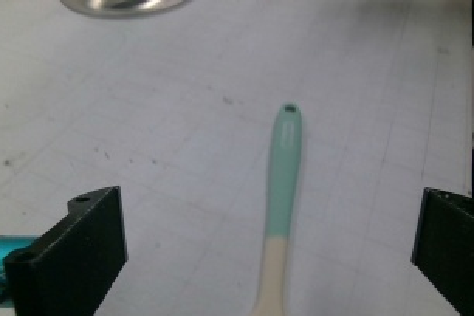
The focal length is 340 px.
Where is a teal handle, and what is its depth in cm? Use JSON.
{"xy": [287, 133], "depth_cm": 22.1}
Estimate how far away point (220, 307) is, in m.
0.152
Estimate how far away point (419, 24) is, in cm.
32.3
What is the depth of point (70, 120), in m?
0.229
